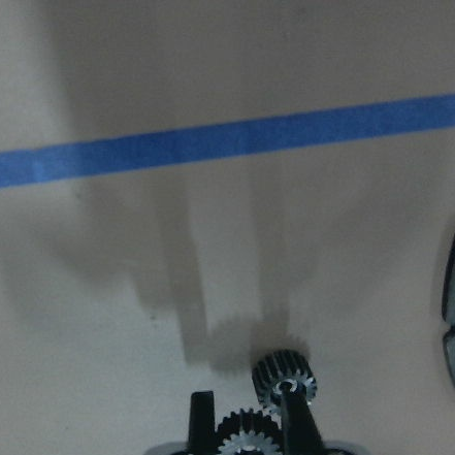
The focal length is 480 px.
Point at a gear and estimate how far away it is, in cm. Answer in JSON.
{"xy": [282, 368], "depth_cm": 16.7}
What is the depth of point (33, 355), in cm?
16.0
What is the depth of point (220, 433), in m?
0.135
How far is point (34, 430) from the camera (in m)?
0.175
